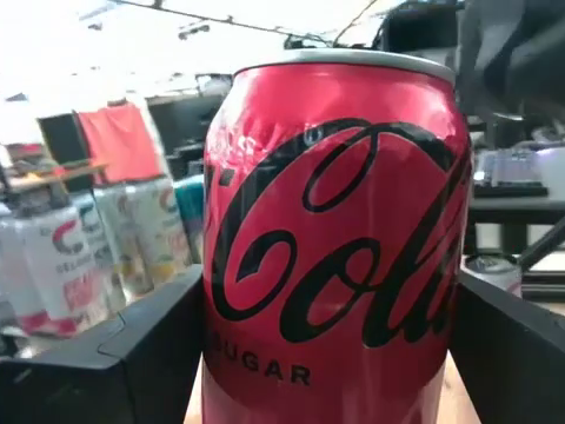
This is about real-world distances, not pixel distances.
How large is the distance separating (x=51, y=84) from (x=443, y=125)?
5.18m

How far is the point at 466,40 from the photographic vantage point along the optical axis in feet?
0.65

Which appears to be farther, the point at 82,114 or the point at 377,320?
the point at 82,114

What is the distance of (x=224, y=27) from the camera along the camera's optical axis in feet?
15.20

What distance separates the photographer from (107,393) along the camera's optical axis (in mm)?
55

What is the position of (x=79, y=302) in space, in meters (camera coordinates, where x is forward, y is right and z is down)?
(0.385, -0.205, 0.091)

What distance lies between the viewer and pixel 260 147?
0.07m

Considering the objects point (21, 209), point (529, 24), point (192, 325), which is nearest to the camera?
point (192, 325)

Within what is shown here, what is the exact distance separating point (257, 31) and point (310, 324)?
5.16 m

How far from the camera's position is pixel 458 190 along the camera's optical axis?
0.08 meters

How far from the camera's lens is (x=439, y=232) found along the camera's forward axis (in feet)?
0.25

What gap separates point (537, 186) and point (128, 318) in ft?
3.39

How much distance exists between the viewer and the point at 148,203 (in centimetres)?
46.8

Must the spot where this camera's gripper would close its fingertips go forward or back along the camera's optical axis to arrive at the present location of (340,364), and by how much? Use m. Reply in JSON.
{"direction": "back", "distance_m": 0.033}

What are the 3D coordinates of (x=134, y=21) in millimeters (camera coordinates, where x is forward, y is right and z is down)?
(4423, -1709, -2197)

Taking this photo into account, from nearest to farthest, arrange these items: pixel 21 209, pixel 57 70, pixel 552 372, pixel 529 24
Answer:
pixel 552 372 < pixel 529 24 < pixel 21 209 < pixel 57 70

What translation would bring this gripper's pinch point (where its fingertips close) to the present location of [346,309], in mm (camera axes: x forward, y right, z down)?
(-35, 0, -1)

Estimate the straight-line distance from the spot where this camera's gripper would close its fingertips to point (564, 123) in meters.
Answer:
0.14

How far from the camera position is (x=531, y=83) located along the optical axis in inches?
5.61

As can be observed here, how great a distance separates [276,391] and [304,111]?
57 millimetres

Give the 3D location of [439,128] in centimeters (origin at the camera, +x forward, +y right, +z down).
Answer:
(7.3, 3.0, -1.6)

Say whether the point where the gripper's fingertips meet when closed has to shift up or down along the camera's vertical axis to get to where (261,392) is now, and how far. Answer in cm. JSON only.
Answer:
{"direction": "down", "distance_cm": 1.8}

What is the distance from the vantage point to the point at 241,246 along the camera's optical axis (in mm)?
78

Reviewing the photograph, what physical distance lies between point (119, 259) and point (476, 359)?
506mm

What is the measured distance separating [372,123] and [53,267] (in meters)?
0.39

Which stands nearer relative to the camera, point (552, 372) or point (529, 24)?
point (552, 372)
